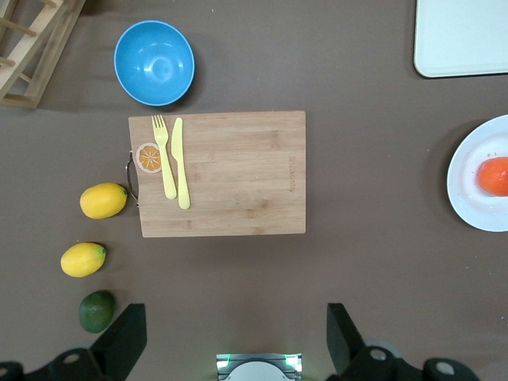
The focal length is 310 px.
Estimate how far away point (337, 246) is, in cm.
63.5
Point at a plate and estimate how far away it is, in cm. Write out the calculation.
Position in the image: (471, 170)
Endpoints: (477, 127), (477, 228)
Apparent size = 228 - 127 = 101 px
True size ≈ 19.8 cm
Distance from the camera = focal length * true size / apparent size = 310 * 19.8 / 101 = 60.8 cm
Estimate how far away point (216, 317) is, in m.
0.674
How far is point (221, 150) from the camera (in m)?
0.582
